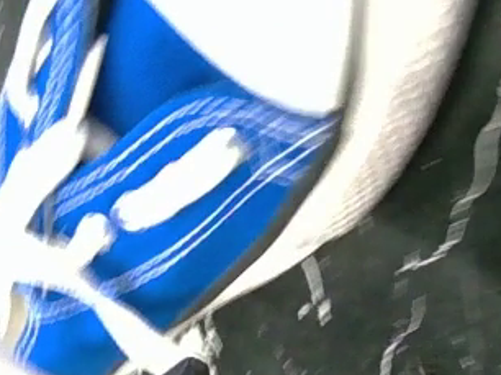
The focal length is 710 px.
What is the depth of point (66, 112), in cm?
15.4
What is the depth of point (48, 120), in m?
0.157
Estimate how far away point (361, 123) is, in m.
0.136
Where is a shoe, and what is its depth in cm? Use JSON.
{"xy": [230, 67], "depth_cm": 13.3}
